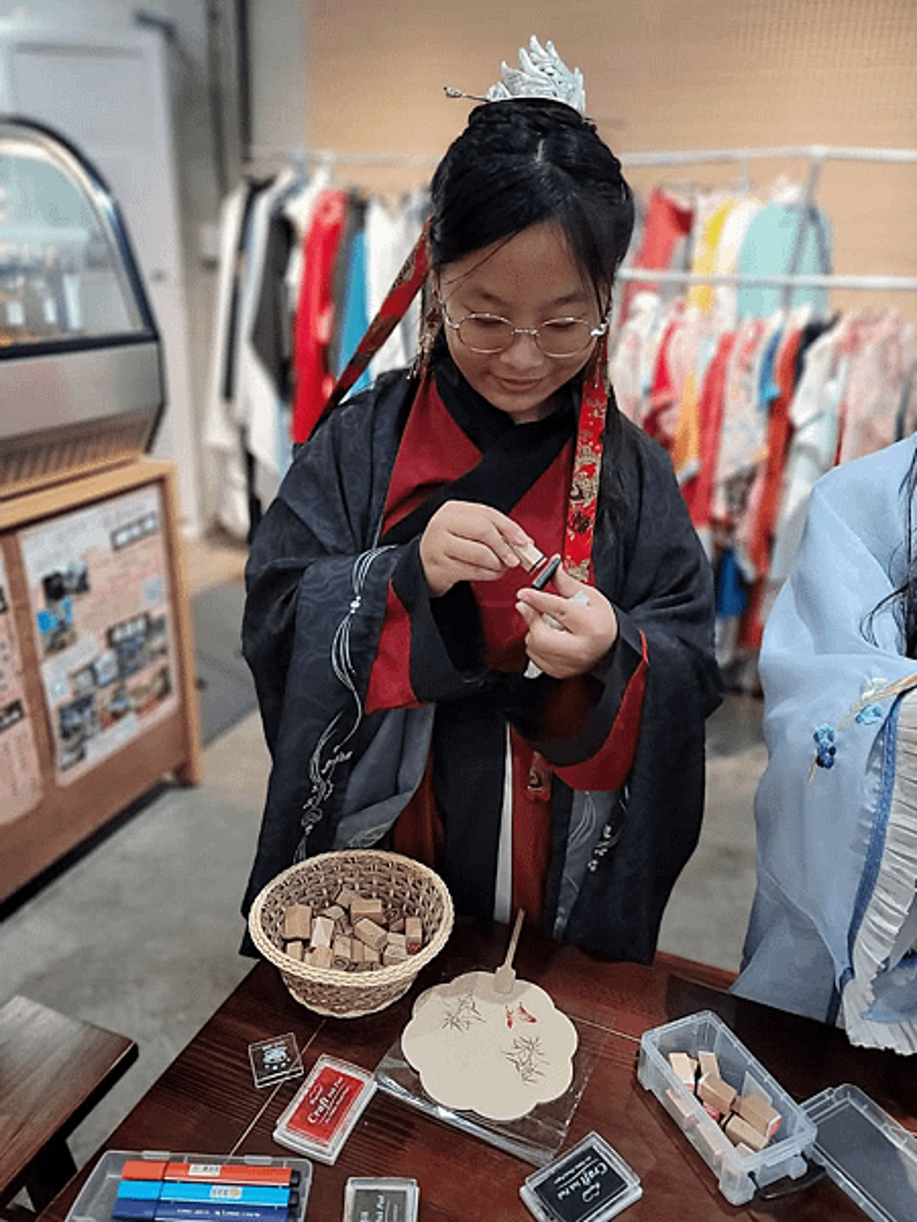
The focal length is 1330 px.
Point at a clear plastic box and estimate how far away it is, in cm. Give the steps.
Pixel: (704, 1127)
Endpoints: (661, 1027), (791, 1178)
Span in pixels = √((791 − 661)² + (1178 − 1027)²) = 199 px
Physical span ≈ 13.5 cm
Distance from the camera = focal length × physical span / span in pixels = 1330 × 13.5 / 199 = 90.2 cm
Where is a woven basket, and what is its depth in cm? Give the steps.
Pixel: (320, 895)
Endpoints: (263, 954), (449, 895)
Span in pixels = √((449 − 263)² + (954 − 895)²) = 195 px
Physical span ≈ 15.0 cm
Distance from the camera = focal length × physical span / span in pixels = 1330 × 15.0 / 195 = 102.3 cm
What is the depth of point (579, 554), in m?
1.016
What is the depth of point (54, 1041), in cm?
113.1
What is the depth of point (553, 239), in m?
0.903
